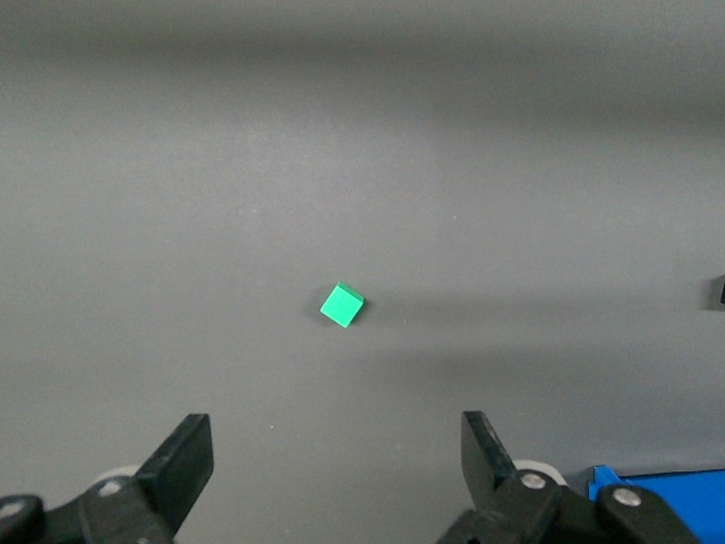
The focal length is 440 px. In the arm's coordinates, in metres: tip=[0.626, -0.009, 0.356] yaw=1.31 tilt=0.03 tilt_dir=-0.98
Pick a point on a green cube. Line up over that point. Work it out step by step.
Green cube: pixel (343, 303)
Spot straight below the gripper: (362, 298)
Error right in the picture ≈ -0.022 m
Error up in the picture ≈ -0.005 m
Picture right, in the arm's axes = (cos(yaw), sin(yaw)) = (cos(1.31), sin(1.31)) = (0.258, 0.966)
Picture up, in the arm's axes = (-sin(yaw), cos(yaw)) = (-0.966, 0.258)
Move = error right × picture right + error up × picture up = -0.022 × (0.258, 0.966) + (-0.005) × (-0.966, 0.258) = (-0.001, -0.023) m
Target = tip + move = (0.626, -0.009) + (-0.001, -0.023) = (0.625, -0.032) m
Distance to move = √((-0.001)² + (-0.023)²) = 0.023 m
Lined up to begin with (within 0.02 m)? 0.023 ≥ 0.02, so no
